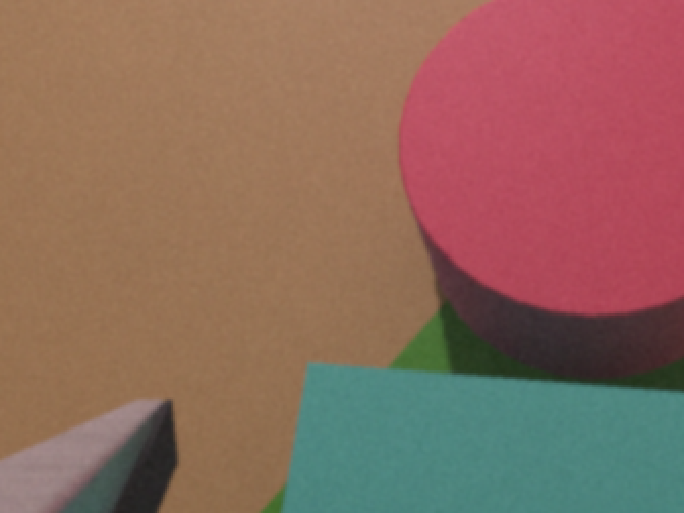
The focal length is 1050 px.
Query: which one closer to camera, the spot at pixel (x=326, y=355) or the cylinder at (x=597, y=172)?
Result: the cylinder at (x=597, y=172)
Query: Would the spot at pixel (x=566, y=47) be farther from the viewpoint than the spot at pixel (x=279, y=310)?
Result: no
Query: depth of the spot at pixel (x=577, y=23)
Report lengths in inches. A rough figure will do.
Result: 7 inches
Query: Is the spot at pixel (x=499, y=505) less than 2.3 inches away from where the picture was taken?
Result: no
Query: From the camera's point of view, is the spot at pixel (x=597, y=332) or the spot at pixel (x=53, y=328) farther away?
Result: the spot at pixel (x=53, y=328)
